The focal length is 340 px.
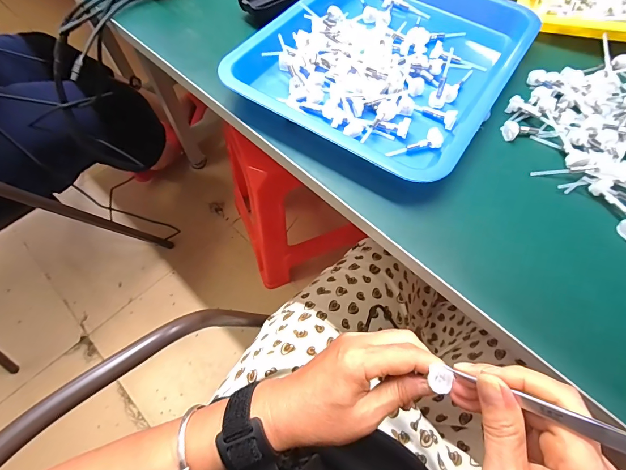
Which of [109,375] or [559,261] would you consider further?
[109,375]

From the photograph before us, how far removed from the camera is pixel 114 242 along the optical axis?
1181 millimetres

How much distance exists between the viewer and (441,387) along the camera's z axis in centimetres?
23.9

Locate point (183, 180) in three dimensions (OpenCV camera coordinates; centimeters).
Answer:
(-47.8, -20.2, 129.2)

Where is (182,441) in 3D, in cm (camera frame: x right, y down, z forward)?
(-9.7, 15.4, 26.4)

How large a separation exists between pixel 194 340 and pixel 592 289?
3.048 feet

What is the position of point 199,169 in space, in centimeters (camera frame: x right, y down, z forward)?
(-42.9, -25.1, 132.4)

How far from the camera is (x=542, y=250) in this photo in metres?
0.295

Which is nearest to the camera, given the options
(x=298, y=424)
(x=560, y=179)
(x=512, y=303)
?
(x=298, y=424)

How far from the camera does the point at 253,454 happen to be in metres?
0.243

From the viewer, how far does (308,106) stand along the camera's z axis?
0.362 meters

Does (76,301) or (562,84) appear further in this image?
(76,301)

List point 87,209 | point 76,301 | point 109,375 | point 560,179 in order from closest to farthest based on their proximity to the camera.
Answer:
1. point 560,179
2. point 109,375
3. point 76,301
4. point 87,209

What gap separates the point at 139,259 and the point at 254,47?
0.934 m

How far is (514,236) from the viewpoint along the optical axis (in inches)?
11.81

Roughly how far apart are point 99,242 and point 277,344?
1.007 meters

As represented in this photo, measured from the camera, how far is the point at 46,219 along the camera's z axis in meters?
1.195

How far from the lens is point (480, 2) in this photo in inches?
17.18

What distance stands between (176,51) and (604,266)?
1.664 ft

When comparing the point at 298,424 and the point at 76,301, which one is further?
the point at 76,301

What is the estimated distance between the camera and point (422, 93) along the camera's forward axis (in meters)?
0.376

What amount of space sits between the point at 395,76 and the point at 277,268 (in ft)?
2.255

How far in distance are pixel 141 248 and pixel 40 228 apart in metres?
0.362
